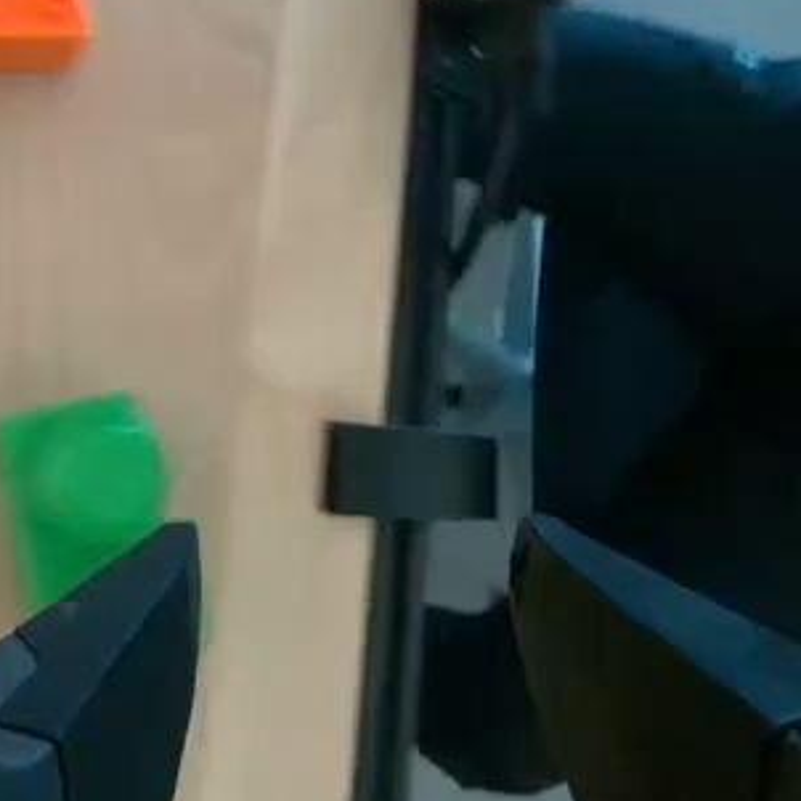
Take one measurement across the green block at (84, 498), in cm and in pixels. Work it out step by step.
Actual size ≈ 3.3 cm
Opposite edges: (12, 515), (167, 480)
Size in pixels = √((167 − 12)² + (515 − 480)²) = 159 px
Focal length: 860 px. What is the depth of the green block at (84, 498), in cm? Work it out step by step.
Depth = focal length × actual size ÷ size in pixels = 860 × 3.3 ÷ 159 = 17.8 cm
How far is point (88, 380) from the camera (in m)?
0.22
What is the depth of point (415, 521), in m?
0.26
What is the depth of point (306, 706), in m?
0.24
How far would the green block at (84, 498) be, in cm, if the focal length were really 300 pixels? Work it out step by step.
Depth = focal length × actual size ÷ size in pixels = 300 × 3.3 ÷ 159 = 6.2 cm
